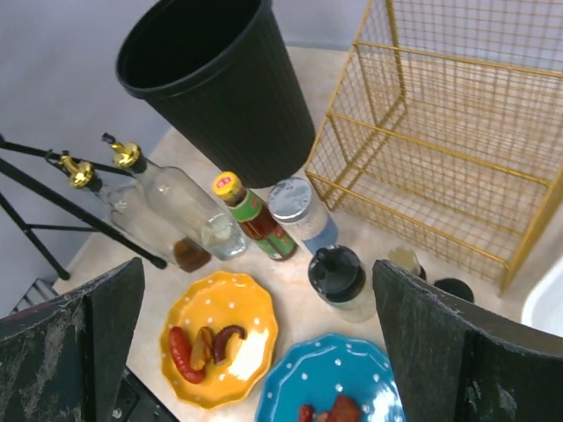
Turn this photo upside down. Is the silver-lidded jar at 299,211 then to the right or left of the gripper?
1) left 2) right
Answer: 1)
Which of the sauce bottle at 263,230 or the gold pourer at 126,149 would a wiper moving upward from the image's bottom border reach sooner?
1) the sauce bottle 2) the gold pourer
Answer: 1)
Were the sauce bottle at 263,230 swapped with the gold pourer, would the sauce bottle at 263,230 move toward the left side of the frame?
1) yes 2) no
Answer: 1)
To bring the gold pourer to the middle of the view, should the image content be dragged left or right?
1) left 2) right
Answer: 2)
